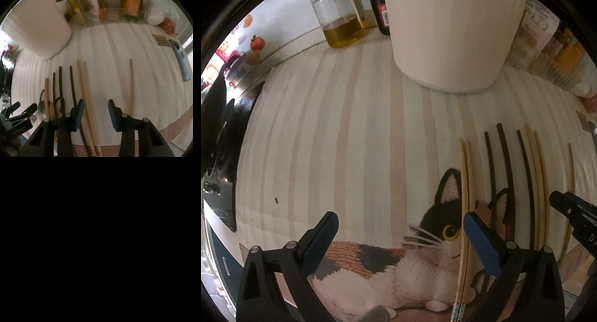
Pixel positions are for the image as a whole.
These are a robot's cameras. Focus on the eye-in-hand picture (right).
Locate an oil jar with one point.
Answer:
(341,22)

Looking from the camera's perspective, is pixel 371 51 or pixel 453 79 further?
pixel 371 51

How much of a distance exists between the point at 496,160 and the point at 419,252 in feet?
0.44

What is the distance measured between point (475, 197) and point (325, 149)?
0.18 m

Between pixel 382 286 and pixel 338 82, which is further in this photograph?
pixel 338 82

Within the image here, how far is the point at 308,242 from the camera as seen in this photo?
64 mm

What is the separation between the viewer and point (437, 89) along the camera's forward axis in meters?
0.17

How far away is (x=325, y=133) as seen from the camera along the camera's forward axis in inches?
6.90

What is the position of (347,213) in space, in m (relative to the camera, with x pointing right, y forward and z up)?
(-0.059, 0.155, -0.049)

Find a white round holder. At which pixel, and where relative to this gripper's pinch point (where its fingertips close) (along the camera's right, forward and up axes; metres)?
(448, 42), offset (0.046, -0.027, 0.157)

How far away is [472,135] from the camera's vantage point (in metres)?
0.16

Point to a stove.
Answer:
[221,138]

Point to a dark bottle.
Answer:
(380, 17)

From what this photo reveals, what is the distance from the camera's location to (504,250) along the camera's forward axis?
58 mm

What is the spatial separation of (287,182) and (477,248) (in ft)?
0.75

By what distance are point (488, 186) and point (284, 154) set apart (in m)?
0.27

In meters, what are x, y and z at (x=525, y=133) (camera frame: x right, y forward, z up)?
(0.172, 0.153, 0.049)

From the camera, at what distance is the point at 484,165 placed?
15.2 cm

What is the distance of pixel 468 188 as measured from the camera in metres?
0.15

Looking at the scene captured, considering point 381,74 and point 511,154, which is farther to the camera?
point 381,74

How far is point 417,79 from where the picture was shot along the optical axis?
17.2 centimetres
